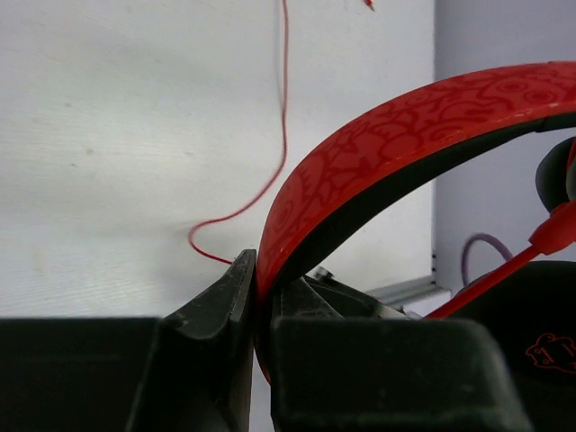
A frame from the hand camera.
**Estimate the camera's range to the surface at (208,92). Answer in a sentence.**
The estimated depth of the surface at (208,92) from the camera is 41.3 cm.

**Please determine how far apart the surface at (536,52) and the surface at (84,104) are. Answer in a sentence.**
Measured point to point, the surface at (536,52) and the surface at (84,104) are 76.0 cm apart.

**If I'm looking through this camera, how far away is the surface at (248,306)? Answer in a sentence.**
The surface at (248,306) sits 9.5 cm from the camera.

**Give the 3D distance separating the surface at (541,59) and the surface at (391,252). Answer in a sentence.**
The vector from the surface at (541,59) to the surface at (391,252) has a length of 44.8 cm.

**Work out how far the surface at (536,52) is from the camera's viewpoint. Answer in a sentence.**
The depth of the surface at (536,52) is 64.9 cm.

